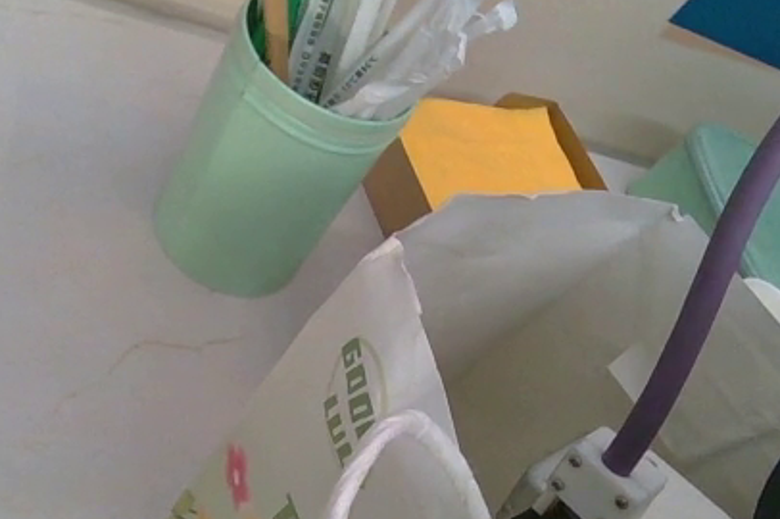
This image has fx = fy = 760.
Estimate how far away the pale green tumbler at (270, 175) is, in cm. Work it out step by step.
Actual size ~ 9.3 cm
Edge pixels: (197, 121), (331, 220)
Size in pixels = sqrt((331 - 197)**2 + (220 - 121)**2) = 167 px
Depth = focal length * actual size / size in pixels = 760 * 9.3 / 167 = 42.3 cm
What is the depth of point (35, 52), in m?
0.515
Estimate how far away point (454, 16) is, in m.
0.329
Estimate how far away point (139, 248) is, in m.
0.470
